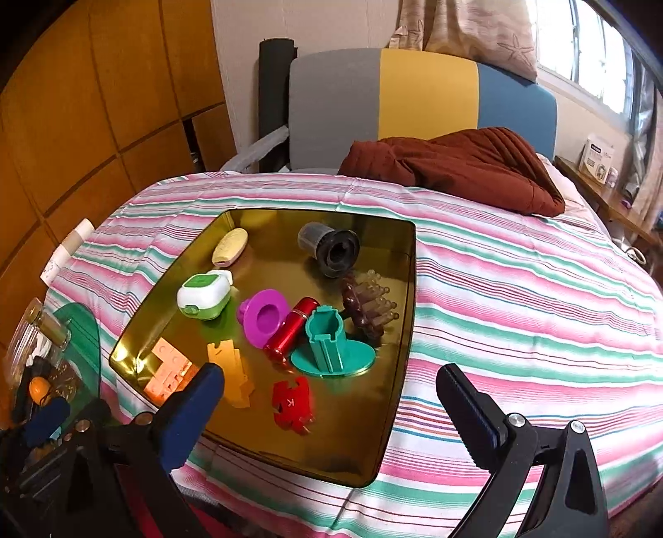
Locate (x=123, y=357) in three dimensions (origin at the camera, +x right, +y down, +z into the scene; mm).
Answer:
(-221, 74, 199)

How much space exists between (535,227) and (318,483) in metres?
0.527

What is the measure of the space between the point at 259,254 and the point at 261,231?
3.9 cm

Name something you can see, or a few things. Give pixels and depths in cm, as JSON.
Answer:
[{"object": "teal stand", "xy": [331, 343], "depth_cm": 18.0}, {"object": "brown blanket", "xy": [456, 165], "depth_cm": 40.5}, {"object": "striped bedspread", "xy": [517, 298], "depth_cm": 26.2}, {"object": "gold metal tray", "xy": [356, 446], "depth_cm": 17.4}, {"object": "red cylinder", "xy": [289, 331], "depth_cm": 22.6}]

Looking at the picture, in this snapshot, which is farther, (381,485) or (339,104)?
(339,104)

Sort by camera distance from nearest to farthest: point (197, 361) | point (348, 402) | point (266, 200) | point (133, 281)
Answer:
point (348, 402)
point (197, 361)
point (133, 281)
point (266, 200)

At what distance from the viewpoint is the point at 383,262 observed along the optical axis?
308mm

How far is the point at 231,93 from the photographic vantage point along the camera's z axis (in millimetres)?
1018

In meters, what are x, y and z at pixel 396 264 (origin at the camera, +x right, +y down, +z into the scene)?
(0.081, -0.030, 0.303)

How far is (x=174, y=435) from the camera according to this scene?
61 millimetres

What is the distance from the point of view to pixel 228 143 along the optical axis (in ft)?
3.911

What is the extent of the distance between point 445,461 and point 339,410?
101 mm

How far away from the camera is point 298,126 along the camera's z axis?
87.5 centimetres

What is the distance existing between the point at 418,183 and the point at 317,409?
44.8cm

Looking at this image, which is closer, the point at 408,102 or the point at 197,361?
the point at 197,361

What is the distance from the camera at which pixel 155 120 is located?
681 millimetres

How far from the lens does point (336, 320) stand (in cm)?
19.1

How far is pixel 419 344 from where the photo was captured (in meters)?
0.229
